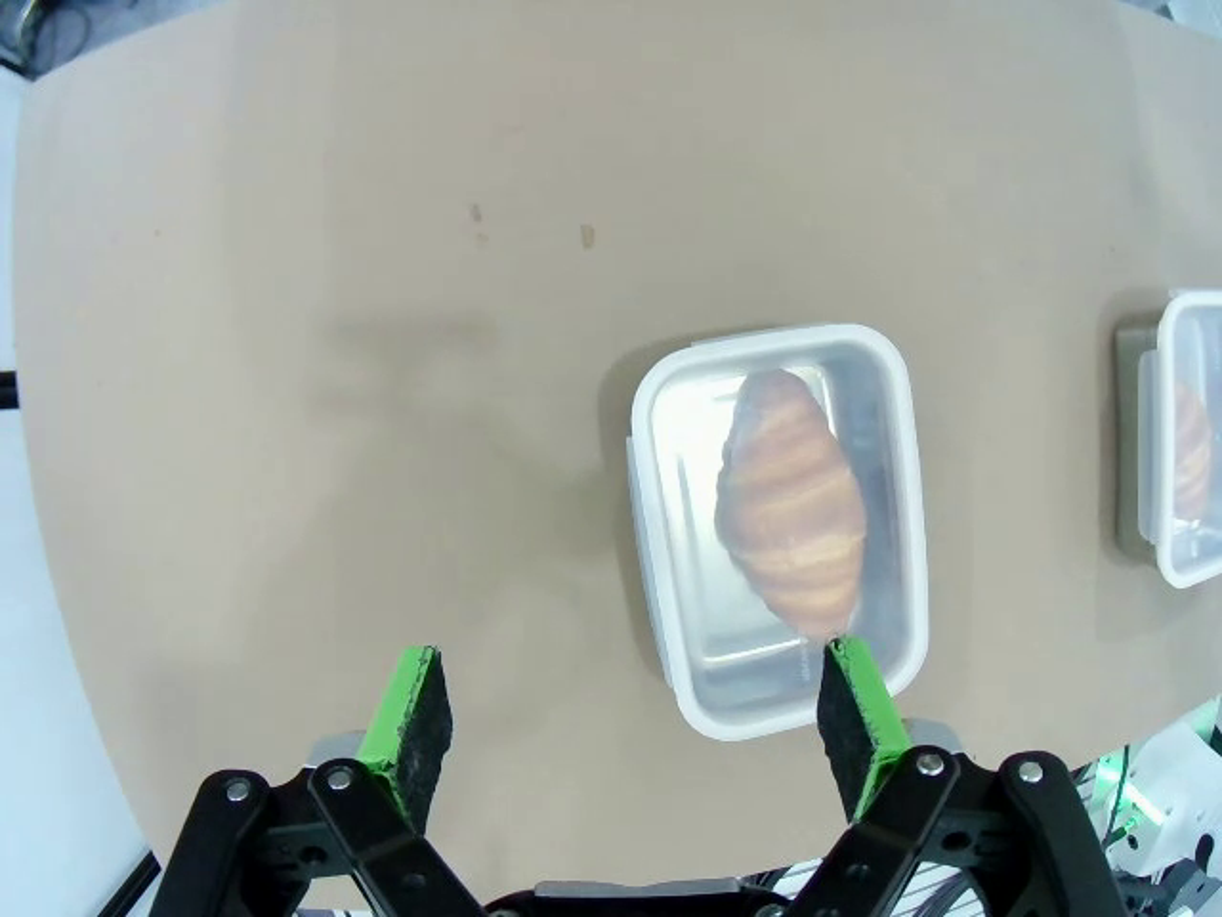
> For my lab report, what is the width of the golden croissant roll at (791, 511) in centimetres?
7.7 cm.
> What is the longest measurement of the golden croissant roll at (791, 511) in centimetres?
13.3 cm.
